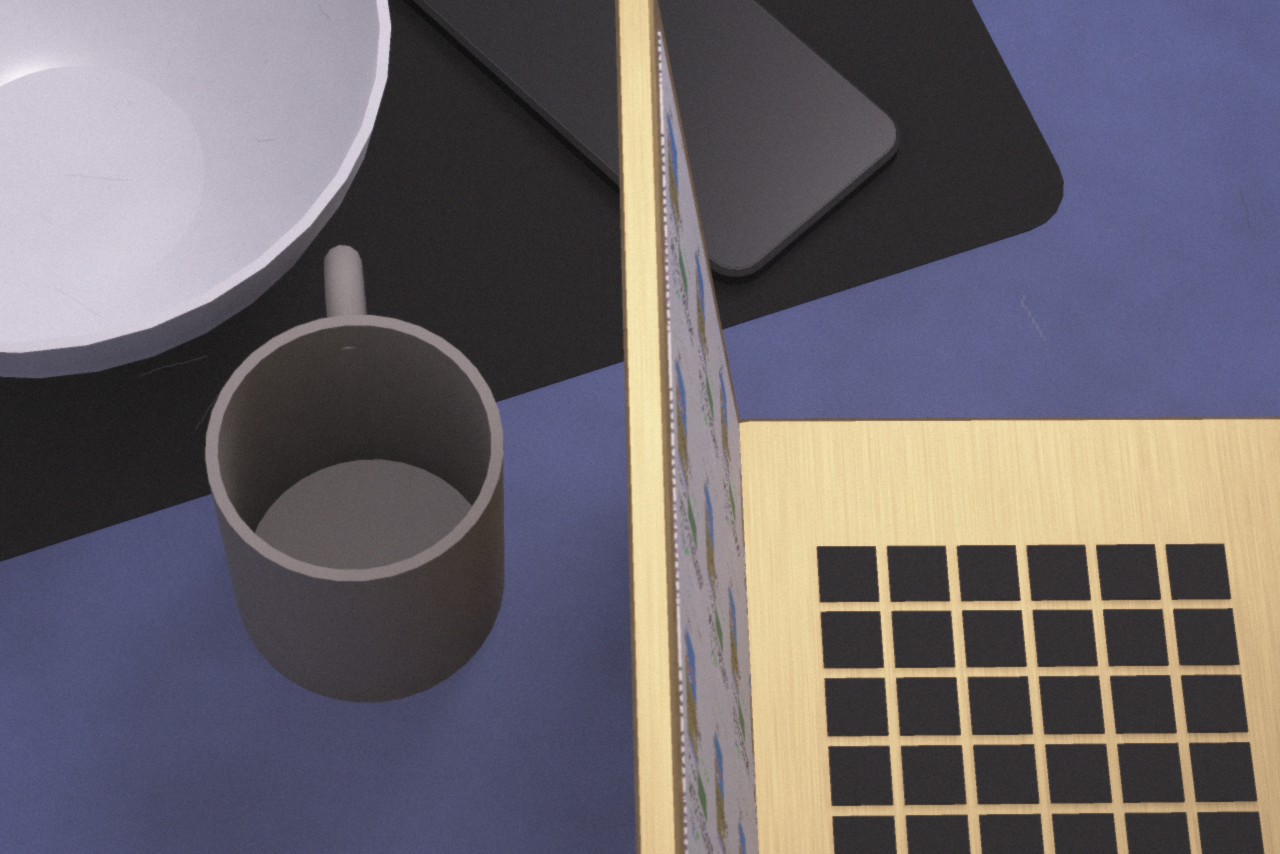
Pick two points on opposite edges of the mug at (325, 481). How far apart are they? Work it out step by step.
Actual size: about 7.2 cm
Opposite edges: (215, 507), (502, 441)
Size in the image = sqrt((502 - 215)^2 + (507 - 441)^2) = 294 px
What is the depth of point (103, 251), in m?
0.792
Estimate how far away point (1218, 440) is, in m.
0.770
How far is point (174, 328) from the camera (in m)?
0.711
